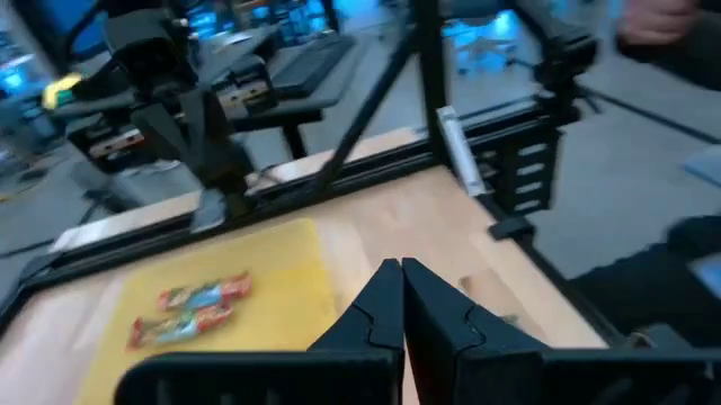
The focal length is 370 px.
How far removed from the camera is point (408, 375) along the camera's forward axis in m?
0.36

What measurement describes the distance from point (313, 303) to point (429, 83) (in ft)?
1.20

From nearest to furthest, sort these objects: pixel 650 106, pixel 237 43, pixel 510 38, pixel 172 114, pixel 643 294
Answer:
pixel 172 114 < pixel 643 294 < pixel 237 43 < pixel 650 106 < pixel 510 38

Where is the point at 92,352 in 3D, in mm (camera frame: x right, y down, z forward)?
(-347, 187, 462)

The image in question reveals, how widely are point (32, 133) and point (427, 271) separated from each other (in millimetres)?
4996

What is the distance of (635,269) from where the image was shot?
65.4 centimetres

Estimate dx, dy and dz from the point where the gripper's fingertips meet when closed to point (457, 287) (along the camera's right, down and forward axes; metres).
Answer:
(0.102, 0.077, 0.323)

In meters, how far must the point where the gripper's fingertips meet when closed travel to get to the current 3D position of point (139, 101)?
0.33

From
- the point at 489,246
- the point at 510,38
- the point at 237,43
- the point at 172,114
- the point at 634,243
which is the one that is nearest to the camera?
the point at 172,114

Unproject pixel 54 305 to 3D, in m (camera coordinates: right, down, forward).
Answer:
(-0.471, 0.151, 0.550)

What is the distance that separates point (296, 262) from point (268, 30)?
1.05 m

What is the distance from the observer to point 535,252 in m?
0.45

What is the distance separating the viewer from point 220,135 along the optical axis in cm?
35.8

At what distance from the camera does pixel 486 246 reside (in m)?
0.47

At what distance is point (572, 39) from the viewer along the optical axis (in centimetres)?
58.4

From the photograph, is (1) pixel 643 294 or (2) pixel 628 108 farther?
(2) pixel 628 108

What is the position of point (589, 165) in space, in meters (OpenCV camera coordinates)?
(1.190, -0.216, 1.905)

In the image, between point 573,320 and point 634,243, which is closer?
point 573,320

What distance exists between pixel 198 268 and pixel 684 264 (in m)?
0.81

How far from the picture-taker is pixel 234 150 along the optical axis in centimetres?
56.4

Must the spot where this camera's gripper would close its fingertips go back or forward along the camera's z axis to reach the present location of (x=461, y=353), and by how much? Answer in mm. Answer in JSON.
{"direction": "back", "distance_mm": 52}

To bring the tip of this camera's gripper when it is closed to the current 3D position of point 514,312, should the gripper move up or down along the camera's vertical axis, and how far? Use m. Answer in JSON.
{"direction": "down", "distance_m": 0.094}

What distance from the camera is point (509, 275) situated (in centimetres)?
43.0

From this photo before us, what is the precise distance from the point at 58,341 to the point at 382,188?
20.24 inches

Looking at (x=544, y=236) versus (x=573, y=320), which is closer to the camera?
(x=573, y=320)

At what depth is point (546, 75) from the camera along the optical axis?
63.1 centimetres

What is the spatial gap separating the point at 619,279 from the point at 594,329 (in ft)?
1.22
